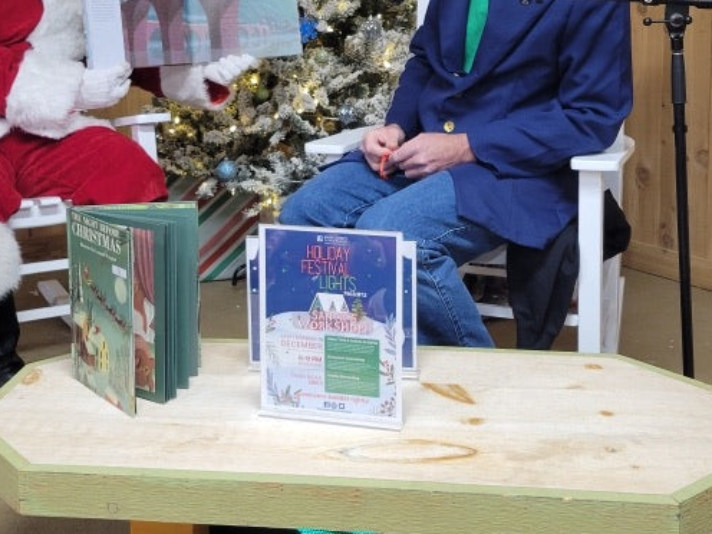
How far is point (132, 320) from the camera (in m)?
1.490
